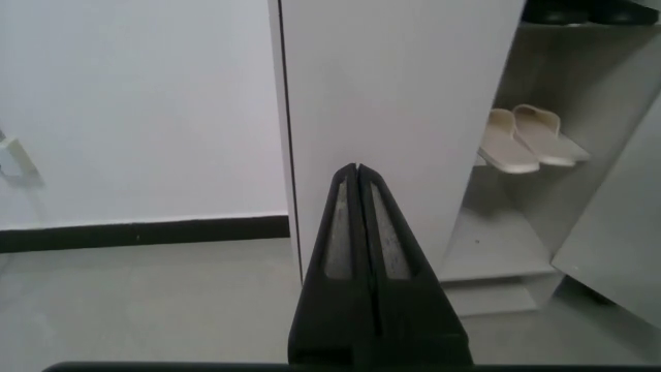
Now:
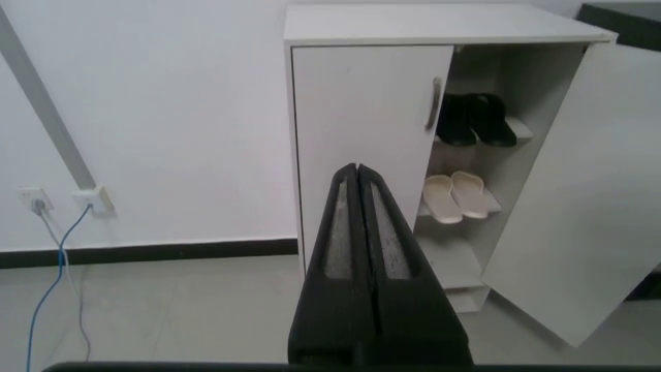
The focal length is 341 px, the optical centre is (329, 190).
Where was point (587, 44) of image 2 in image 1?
out of view
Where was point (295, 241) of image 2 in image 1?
[286, 219]
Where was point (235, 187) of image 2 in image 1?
[203, 140]
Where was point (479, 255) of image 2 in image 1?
[544, 230]
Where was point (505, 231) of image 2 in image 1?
[603, 186]
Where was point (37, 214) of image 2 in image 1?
out of view
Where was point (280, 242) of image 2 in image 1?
[267, 220]
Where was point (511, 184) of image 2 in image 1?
[613, 112]
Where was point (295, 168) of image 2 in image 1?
[275, 46]
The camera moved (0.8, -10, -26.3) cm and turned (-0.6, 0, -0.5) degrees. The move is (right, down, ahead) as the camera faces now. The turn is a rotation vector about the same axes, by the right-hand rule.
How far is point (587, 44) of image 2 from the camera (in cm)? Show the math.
In image 1: out of view, so can't triangulate
Depth ≈ 52.5 cm
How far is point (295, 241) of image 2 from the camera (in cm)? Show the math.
In image 1: (286, 219)
Lens distortion: small
With the camera's turn undone = (286, 219) rotated by (0.6, 0, 0.5) degrees = (286, 215)
Parallax in y = 215 − 241 = -26 px
Pixels from centre = 215 − 190 = 25 px
Depth = (focal length × move down − pixels from centre × move ahead) / parallax = (341 × (-10) − 25 × (-26.3)) / (-26) = (-3410 − (-657.5)) / (-26) = -2752.5 / (-26) = 105.9 cm
